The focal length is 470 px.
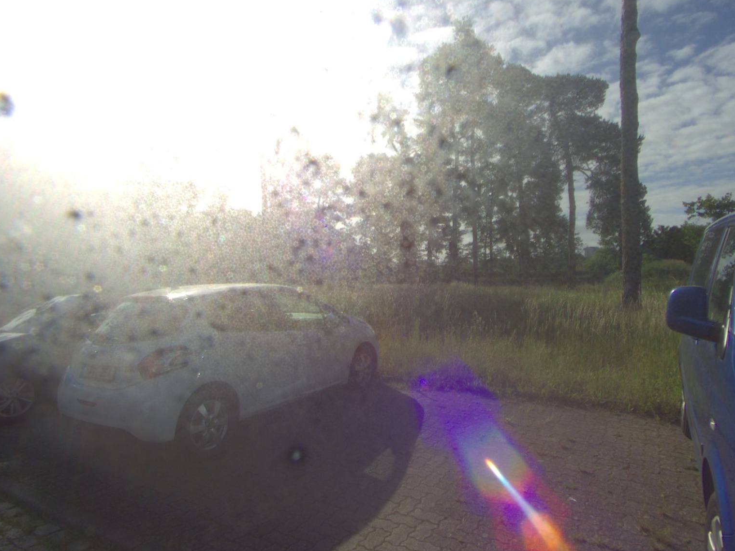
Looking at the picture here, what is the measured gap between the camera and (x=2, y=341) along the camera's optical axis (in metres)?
5.36

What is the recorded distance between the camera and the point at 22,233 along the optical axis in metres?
18.4

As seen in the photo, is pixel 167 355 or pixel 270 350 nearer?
pixel 167 355

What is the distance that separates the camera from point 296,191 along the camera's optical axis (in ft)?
200

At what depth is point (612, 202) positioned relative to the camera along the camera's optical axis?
135ft

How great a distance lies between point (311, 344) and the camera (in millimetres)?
5312

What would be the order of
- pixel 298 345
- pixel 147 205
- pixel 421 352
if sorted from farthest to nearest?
pixel 147 205
pixel 421 352
pixel 298 345

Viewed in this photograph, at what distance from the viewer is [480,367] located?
647cm

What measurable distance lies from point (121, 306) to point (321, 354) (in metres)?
2.13

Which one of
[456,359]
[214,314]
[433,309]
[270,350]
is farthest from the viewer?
[433,309]

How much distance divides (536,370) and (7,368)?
21.2ft

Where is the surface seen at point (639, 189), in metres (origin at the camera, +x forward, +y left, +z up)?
(13.23, -7.53, 2.28)

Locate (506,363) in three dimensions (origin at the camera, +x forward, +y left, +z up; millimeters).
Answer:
(6502, -1908, -1158)

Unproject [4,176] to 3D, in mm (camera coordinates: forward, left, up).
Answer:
(18767, 14290, 3751)

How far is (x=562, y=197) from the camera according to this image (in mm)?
41115

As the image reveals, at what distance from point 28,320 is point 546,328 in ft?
28.0

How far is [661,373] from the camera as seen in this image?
5888 millimetres

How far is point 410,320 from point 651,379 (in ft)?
18.0

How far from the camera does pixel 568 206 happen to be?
142 ft

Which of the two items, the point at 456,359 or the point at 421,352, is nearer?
the point at 456,359

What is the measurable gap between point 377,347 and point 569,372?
2.49 meters

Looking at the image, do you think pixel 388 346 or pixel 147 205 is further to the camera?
pixel 147 205

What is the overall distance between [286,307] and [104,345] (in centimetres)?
178
